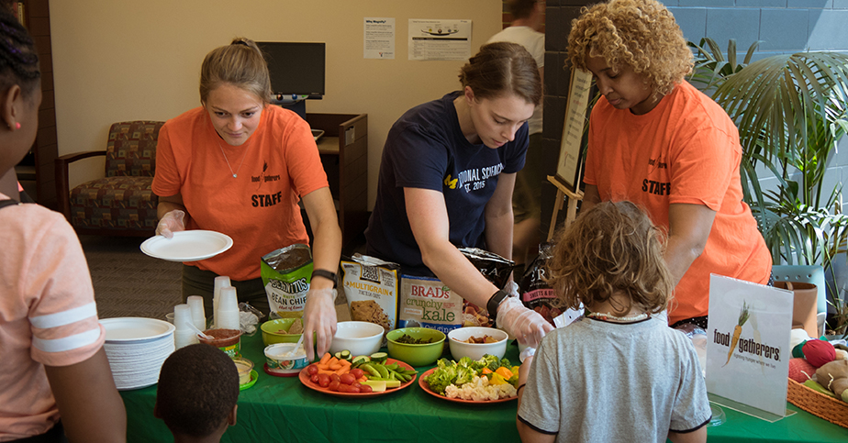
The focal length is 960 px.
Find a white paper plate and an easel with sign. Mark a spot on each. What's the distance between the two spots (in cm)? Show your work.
White paper plate: at (187, 246), depth ≈ 268.5 cm
Easel with sign: at (572, 149), depth ≈ 380.7 cm
Offset across the image ≈ 129.1 cm
Depth offset = 380.7 − 268.5 = 112.2 cm
Distance = √(offset across the image² + depth offset²) = √(129.1² + 112.2²) = 171.0 cm
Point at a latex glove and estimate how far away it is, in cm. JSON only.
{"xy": [318, 321], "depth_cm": 240.1}
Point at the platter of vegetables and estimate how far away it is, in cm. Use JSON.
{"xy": [357, 375], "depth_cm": 234.7}
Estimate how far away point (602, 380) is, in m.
2.013
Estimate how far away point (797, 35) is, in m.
4.082
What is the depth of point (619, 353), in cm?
201.5
